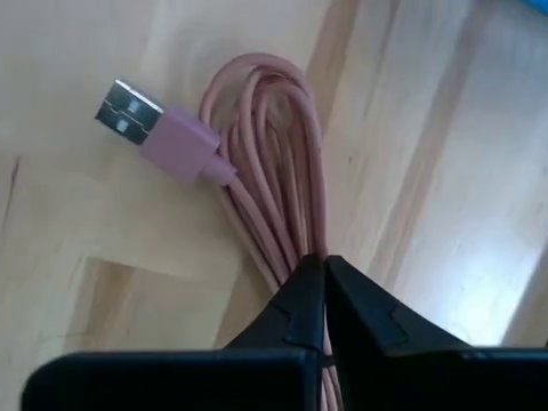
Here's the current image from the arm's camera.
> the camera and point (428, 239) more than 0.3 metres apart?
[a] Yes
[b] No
[b] No
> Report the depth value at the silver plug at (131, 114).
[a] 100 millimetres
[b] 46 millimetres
[a] 100 millimetres
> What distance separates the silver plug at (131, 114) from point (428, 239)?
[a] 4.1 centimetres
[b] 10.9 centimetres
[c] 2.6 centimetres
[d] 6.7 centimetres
[b] 10.9 centimetres
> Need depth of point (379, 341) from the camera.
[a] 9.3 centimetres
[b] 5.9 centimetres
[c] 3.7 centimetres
[b] 5.9 centimetres
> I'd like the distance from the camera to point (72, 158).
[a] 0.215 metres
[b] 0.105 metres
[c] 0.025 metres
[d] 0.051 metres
[b] 0.105 metres
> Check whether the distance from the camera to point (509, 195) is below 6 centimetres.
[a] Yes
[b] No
[b] No
